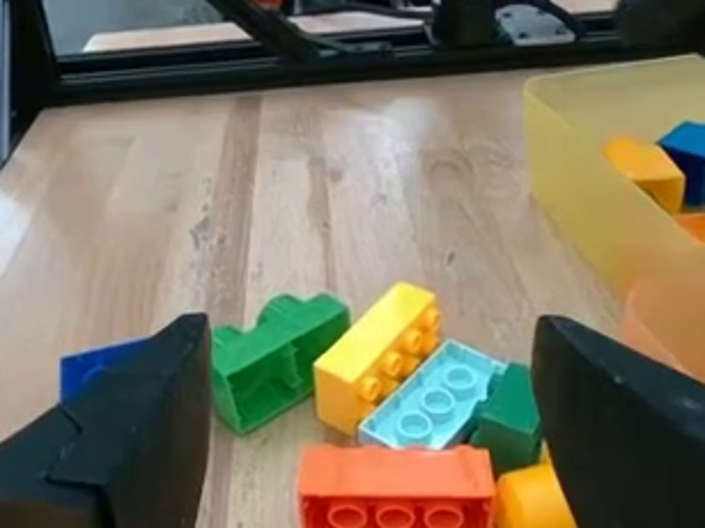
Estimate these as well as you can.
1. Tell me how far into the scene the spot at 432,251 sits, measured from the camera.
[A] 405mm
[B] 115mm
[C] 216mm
[A]
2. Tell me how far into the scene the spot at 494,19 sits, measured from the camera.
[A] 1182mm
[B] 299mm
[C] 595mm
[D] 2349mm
[C]
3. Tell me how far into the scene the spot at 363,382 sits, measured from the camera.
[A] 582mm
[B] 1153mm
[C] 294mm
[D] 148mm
[C]
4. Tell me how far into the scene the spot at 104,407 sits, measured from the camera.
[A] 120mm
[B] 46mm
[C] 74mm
[C]
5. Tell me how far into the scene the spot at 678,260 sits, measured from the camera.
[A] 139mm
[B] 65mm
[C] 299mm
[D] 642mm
[C]
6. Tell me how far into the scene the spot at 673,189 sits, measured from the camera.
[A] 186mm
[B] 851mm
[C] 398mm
[C]
